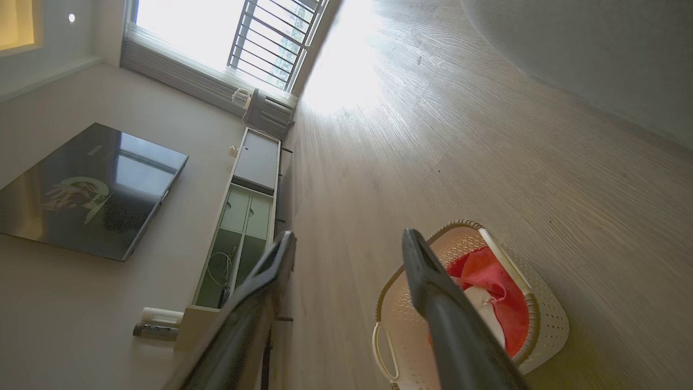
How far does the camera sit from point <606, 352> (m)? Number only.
0.34
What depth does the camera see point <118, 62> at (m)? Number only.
3.11
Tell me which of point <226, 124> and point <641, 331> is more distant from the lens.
point <226, 124>
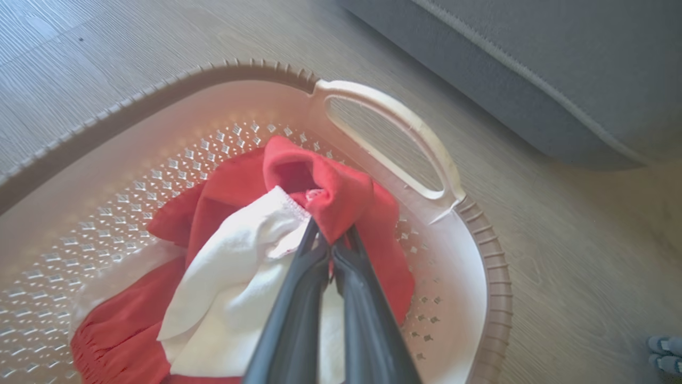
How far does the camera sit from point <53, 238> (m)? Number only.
0.15
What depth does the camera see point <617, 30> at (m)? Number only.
0.20
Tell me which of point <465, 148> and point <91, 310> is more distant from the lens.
point <465, 148>
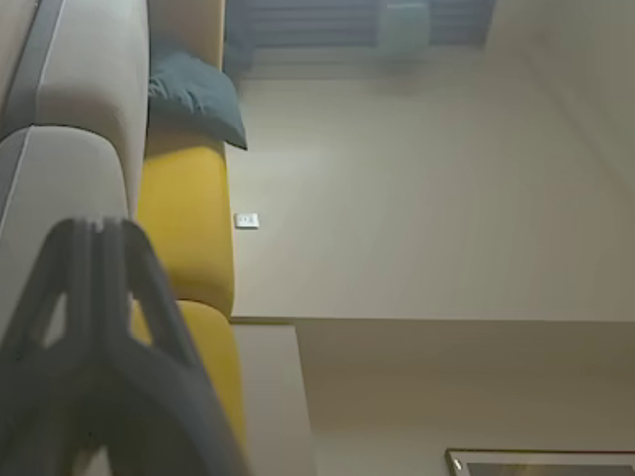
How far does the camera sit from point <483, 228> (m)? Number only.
3.30
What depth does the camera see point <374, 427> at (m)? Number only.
2.95
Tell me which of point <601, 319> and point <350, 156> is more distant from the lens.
point <350, 156>
